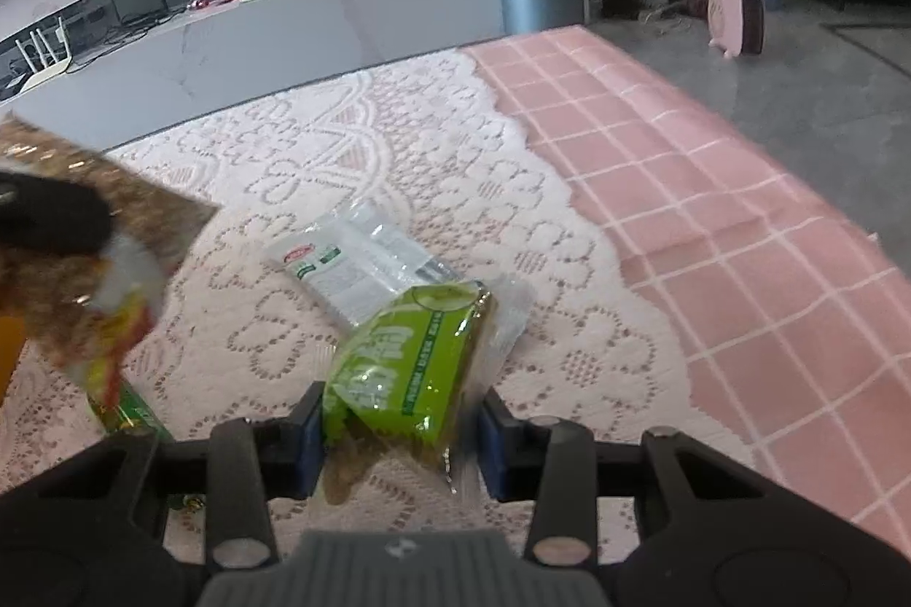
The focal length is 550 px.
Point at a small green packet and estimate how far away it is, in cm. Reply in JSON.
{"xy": [396, 388], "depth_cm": 11.5}
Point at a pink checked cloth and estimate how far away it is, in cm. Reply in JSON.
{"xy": [818, 353], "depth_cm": 18.0}
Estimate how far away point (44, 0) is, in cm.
142.4
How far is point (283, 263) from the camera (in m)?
0.279
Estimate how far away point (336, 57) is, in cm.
157.1
